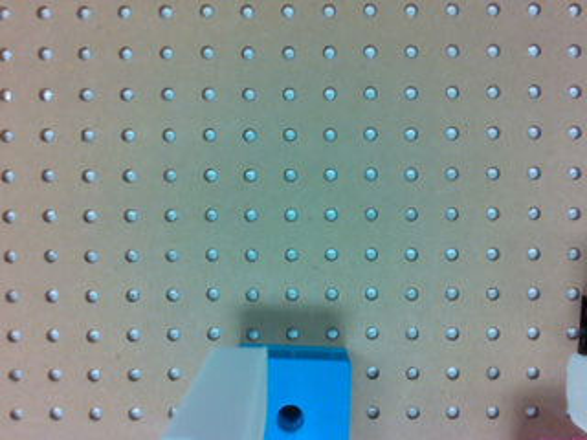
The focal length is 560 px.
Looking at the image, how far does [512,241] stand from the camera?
35.4 cm

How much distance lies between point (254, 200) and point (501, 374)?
191 mm

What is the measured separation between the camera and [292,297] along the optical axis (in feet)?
1.172

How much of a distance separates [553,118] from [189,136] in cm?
22.6

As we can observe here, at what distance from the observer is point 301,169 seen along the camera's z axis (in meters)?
0.352

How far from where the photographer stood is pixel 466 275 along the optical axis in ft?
1.165

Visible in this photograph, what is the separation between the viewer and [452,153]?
1.155ft

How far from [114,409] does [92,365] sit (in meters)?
0.031

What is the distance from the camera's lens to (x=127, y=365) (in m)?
0.358

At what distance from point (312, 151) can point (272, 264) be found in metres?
0.076

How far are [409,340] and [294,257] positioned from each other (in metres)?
0.090

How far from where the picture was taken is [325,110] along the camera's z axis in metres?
0.351

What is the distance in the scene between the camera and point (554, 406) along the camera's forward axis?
0.359 meters

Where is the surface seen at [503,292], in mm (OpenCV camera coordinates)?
(131, 46, 356)

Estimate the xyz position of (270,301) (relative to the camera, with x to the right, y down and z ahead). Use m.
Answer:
(-0.015, 0.052, 0.356)

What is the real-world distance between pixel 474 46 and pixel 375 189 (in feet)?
0.350

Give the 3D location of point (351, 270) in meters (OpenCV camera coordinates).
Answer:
(0.036, 0.033, 0.355)

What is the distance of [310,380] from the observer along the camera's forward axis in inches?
12.87
